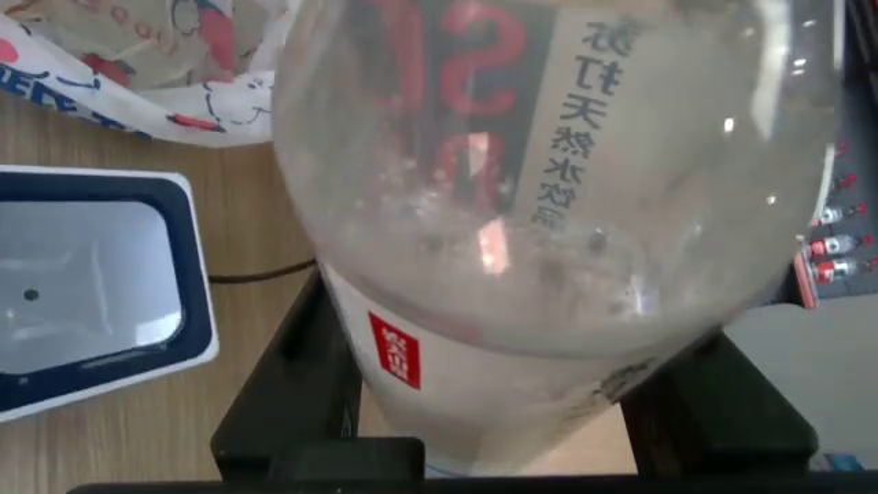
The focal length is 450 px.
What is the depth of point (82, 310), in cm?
16.8
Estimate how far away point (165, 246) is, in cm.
19.6
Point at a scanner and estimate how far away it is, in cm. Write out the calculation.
Location: (89, 309)
Edges: (109, 170), (109, 390)
Apparent span = 390 - 170 = 220 px
Physical span ≈ 8.8 cm
Depth = focal length · physical span / apparent span = 450 · 8.8 / 220 = 18.0 cm
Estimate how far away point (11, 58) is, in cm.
16.5
